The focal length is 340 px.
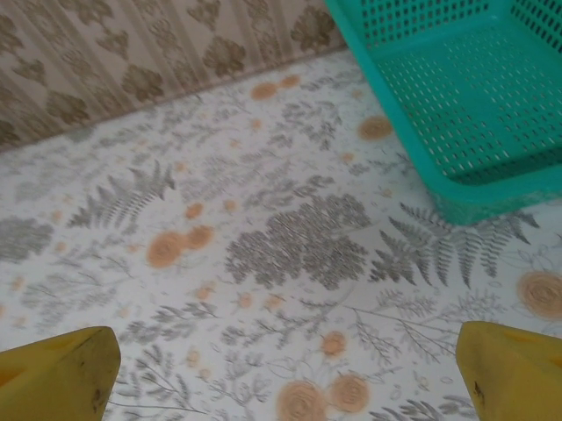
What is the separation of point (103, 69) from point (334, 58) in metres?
0.353

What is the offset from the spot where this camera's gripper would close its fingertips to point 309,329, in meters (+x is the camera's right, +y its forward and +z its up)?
(0.022, 0.208, -0.069)

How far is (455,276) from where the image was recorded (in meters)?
0.295

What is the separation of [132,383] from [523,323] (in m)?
0.338

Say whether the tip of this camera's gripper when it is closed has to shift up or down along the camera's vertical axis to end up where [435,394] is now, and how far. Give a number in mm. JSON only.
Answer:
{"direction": "down", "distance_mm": 102}

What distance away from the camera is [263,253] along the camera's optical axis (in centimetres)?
35.3

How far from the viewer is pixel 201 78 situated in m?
0.555

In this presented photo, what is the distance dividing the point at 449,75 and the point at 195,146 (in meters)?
0.338

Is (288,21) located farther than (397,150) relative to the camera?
Yes

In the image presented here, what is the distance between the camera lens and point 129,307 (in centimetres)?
35.7

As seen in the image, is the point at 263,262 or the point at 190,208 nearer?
the point at 263,262

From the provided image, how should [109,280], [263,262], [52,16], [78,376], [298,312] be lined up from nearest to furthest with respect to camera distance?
1. [78,376]
2. [298,312]
3. [263,262]
4. [109,280]
5. [52,16]

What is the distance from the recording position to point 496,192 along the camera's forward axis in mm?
216

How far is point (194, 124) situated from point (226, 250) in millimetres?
223

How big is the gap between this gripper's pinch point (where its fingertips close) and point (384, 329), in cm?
22.0

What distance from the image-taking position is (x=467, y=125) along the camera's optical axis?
1.224 ft

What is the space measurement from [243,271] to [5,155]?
0.512 metres

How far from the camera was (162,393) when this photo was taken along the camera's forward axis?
0.989 feet

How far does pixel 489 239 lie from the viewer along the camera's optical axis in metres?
0.305

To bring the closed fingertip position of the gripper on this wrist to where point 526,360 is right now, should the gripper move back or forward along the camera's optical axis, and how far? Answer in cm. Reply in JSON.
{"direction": "back", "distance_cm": 2.5}

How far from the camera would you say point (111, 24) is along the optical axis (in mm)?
471

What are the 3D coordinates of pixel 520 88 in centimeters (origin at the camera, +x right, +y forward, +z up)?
(26.6, 38.1, 13.7)

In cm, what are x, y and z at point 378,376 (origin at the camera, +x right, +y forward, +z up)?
(7.5, 26.9, -13.1)

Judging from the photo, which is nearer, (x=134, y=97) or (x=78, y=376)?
(x=78, y=376)

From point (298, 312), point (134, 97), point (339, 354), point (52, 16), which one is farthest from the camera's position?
point (134, 97)

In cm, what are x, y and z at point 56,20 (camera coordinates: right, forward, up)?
(-30.8, 46.0, 25.7)

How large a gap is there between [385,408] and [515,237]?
185 millimetres
